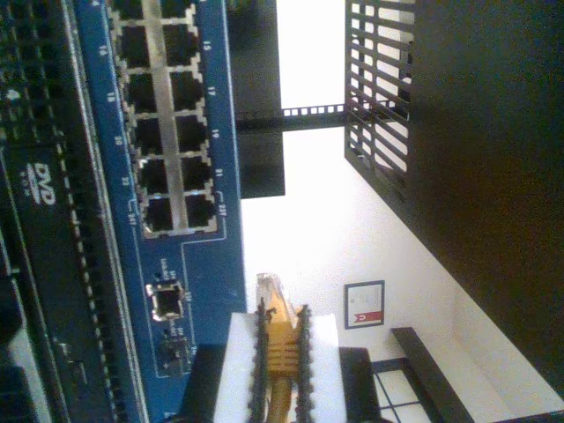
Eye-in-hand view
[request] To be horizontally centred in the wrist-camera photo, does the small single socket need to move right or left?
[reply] right
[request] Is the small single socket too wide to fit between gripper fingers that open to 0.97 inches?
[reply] No.
